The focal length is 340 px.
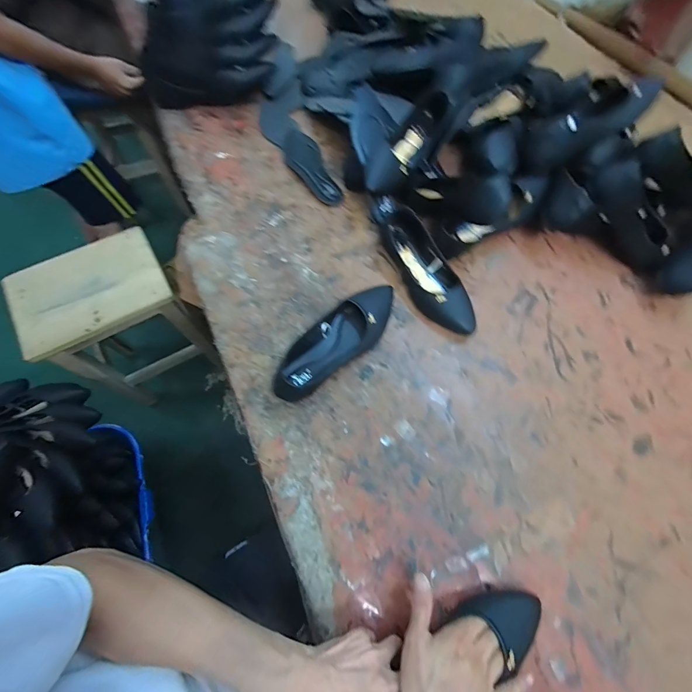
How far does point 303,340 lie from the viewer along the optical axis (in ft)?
1.656

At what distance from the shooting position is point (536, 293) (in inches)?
23.77

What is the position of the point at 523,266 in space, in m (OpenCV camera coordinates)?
(0.324, -0.145, 0.622)

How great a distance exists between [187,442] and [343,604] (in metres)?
0.945

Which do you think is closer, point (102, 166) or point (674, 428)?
point (674, 428)

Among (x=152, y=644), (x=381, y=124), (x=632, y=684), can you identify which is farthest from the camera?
(x=381, y=124)

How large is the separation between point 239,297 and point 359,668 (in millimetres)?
503

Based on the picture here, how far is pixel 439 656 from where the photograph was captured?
0.344 m

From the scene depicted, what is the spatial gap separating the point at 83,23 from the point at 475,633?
1718 mm

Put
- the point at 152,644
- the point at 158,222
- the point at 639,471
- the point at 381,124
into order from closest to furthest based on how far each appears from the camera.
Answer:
the point at 152,644
the point at 639,471
the point at 381,124
the point at 158,222

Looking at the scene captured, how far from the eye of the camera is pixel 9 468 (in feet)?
2.156

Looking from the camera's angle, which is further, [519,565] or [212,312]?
[212,312]

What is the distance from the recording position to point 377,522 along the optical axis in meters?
0.451

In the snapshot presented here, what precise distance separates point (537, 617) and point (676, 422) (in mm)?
378

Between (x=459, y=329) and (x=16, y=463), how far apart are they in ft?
2.859

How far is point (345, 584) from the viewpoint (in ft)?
1.385

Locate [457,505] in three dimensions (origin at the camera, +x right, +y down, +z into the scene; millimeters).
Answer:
(153, 218, 466)

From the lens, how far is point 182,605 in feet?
1.121

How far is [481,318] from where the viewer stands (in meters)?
0.571

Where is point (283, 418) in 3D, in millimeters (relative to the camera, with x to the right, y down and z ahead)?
(-92, 106, 496)

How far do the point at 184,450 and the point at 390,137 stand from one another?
1.120m

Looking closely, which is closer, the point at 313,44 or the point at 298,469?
the point at 298,469

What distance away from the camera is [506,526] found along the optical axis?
45.4 centimetres
